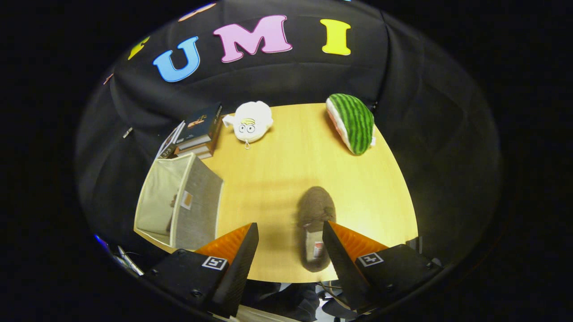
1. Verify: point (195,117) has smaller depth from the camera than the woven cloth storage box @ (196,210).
No.
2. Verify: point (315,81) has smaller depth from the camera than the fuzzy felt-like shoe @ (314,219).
No.
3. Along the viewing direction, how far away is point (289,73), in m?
0.615 metres.
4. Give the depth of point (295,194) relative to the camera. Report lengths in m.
0.401 metres.
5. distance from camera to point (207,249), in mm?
82 millimetres.
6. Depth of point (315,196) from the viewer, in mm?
323 millimetres.
